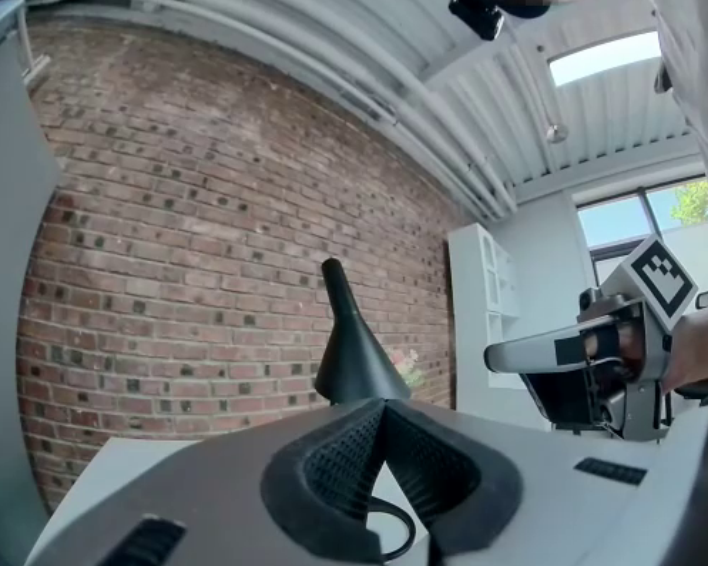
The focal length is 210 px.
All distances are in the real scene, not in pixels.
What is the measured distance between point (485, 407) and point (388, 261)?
113.0 cm

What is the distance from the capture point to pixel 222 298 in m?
0.690

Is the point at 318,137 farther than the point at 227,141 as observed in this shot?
Yes

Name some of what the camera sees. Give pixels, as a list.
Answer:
- lamp (355, 354)

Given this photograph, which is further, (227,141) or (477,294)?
(477,294)

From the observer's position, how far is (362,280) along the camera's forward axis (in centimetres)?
107.5

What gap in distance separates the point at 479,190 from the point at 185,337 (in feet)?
8.082

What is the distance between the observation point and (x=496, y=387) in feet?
3.570

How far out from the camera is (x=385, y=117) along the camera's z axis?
127.4cm

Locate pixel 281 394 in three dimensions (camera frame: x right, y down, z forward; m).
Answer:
(-0.279, 0.410, 0.736)

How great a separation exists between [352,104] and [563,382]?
5.931 ft

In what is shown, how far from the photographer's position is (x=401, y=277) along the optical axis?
125.6 cm

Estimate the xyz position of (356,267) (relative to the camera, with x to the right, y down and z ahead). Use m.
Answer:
(0.013, -0.078, 1.065)

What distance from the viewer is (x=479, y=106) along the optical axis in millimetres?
1376

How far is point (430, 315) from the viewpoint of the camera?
54.21 inches

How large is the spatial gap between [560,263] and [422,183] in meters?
1.776

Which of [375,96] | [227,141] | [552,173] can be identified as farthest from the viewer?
[552,173]

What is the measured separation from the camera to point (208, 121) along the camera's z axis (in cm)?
71.9
